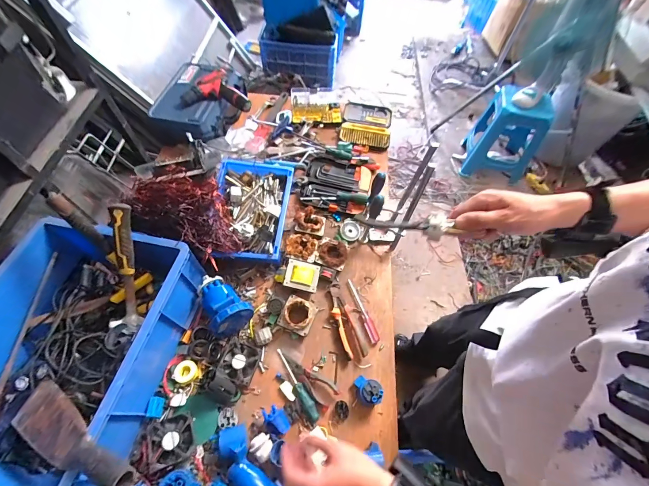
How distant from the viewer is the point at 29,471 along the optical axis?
0.568 meters

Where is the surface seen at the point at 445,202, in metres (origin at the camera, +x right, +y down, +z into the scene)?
(0.791, -0.265, 1.941)

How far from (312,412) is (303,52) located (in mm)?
2535

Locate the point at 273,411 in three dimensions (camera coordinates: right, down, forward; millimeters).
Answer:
(-108, 360, 632)

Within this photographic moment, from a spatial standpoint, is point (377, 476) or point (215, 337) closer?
point (377, 476)

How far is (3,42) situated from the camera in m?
0.689

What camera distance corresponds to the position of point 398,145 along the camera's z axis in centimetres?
228.7

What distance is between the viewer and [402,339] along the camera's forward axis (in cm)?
136.5

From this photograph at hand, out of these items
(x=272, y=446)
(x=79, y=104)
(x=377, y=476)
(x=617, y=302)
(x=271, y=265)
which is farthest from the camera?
(x=79, y=104)

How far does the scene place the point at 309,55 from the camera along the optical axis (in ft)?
7.833

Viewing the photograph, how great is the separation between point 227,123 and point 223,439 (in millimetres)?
958

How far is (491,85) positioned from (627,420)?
2.776 metres

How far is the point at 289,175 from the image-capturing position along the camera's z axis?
2.966 feet

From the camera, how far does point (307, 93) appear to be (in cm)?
126.0

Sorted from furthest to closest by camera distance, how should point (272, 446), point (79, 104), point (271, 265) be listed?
point (79, 104), point (271, 265), point (272, 446)

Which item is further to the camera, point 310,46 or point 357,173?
point 310,46

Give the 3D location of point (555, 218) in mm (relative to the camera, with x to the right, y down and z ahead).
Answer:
(281, -29, 361)

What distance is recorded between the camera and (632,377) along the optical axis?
0.221 metres

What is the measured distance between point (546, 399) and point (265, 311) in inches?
23.59

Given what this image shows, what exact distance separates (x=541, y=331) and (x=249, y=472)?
22.67 inches

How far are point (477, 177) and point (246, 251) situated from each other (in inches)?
76.08

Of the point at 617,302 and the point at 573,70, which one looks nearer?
the point at 617,302

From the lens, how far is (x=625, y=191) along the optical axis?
1.202ft
